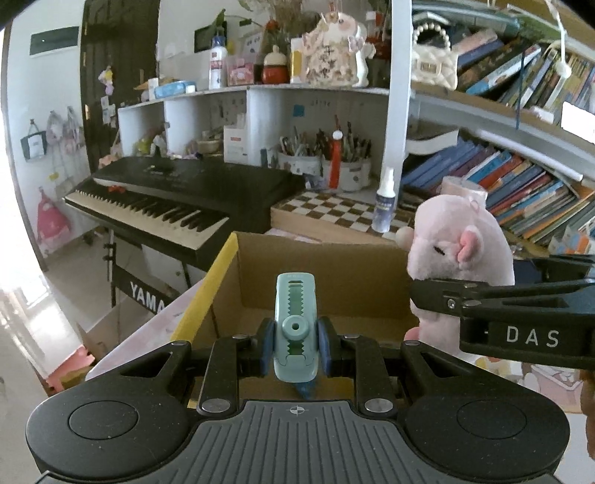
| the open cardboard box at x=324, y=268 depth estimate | 32.8 cm |
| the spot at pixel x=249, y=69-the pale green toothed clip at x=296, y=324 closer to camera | The pale green toothed clip at x=296, y=324 |
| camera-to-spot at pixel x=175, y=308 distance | 36.8 cm |
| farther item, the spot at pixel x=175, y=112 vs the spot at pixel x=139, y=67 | The spot at pixel x=139, y=67 |
